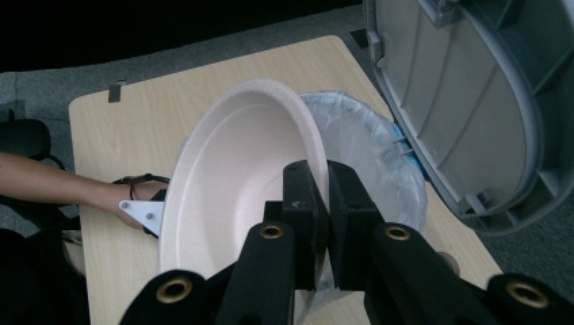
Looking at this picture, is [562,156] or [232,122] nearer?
[562,156]

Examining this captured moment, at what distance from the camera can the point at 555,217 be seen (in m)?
1.260

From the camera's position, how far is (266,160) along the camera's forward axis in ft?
0.620

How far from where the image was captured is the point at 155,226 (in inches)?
12.82

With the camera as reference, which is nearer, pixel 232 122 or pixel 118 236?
pixel 232 122

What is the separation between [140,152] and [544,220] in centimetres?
157.2

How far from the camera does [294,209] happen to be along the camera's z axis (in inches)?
3.01

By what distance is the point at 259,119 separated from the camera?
18.0 centimetres

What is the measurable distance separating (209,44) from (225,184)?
4.714ft

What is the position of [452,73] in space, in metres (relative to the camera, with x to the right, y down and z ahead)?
(0.096, -0.051, 0.169)

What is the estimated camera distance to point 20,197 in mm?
395

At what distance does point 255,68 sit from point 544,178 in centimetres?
59.3

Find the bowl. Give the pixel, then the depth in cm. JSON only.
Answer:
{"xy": [224, 197], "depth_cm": 20.2}

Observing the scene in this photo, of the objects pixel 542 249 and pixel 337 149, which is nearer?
pixel 337 149

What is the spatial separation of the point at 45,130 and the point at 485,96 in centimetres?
62.9

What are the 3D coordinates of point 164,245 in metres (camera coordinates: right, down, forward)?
(-0.080, 0.054, 0.191)

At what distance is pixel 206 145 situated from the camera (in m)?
0.199

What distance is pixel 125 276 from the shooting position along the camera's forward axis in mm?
436
